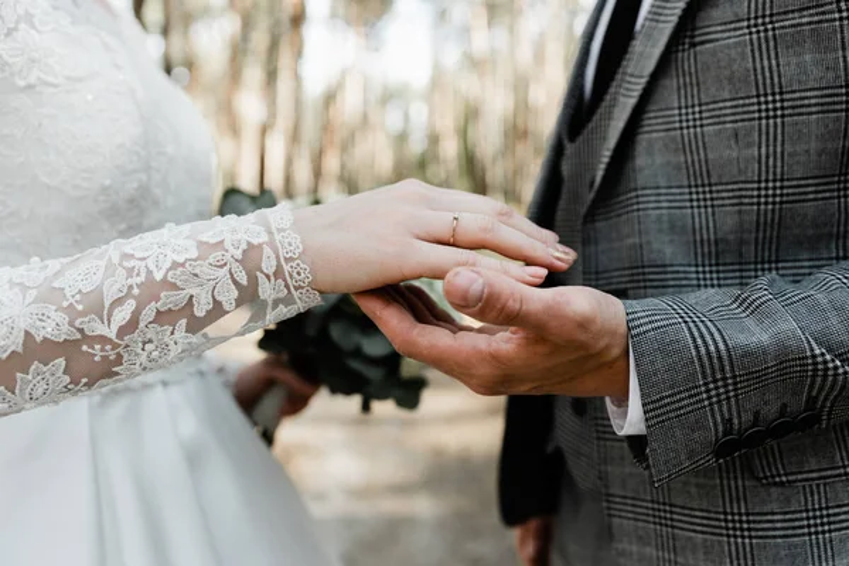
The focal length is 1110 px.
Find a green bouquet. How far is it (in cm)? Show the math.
Location: (336, 338)
Edges: (222, 197), (401, 406)
Apparent size = √((401 − 222)² + (406 − 197)²) = 275 px
Real size ≈ 21.0 cm
Depth = focal length × real size ÷ apparent size = 1110 × 21.0 ÷ 275 = 84.8 cm
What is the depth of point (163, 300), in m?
0.634
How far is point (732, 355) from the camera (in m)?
0.616
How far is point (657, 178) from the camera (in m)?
0.714
